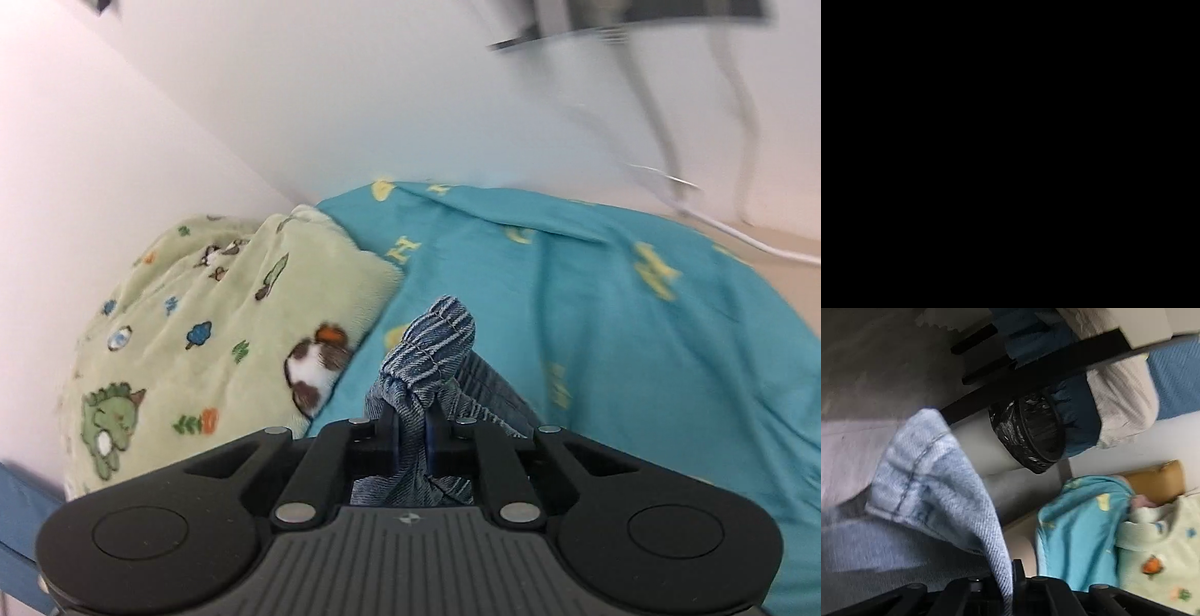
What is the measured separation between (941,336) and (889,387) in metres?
0.31

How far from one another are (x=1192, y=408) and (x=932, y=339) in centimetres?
91.6

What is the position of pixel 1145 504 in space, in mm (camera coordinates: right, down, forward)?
(388, 112, 720)

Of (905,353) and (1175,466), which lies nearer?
(905,353)

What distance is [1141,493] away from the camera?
0.88 meters

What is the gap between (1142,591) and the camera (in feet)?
1.64

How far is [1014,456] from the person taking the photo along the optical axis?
2.117 ft

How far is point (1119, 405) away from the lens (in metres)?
0.61

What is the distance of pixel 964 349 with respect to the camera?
86.4cm

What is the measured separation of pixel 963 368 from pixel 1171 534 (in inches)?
31.10

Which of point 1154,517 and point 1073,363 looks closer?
point 1073,363

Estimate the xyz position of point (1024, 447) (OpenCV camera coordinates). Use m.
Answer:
(0.032, -0.033, 0.625)

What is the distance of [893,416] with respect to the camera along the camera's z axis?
0.65m

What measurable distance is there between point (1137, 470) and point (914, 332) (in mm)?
928

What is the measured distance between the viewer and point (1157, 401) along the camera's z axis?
2.191 feet

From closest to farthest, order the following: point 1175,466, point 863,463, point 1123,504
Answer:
point 863,463 < point 1123,504 < point 1175,466

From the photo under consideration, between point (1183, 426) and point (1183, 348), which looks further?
point (1183, 426)

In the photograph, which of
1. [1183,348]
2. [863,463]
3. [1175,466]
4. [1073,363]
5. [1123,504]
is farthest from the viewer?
[1175,466]

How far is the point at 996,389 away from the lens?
555mm

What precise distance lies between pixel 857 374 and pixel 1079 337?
0.54 m

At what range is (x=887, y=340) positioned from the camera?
2.208 feet

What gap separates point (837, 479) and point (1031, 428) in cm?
47.2

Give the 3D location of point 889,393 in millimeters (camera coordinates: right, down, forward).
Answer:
(-308, -183, 648)
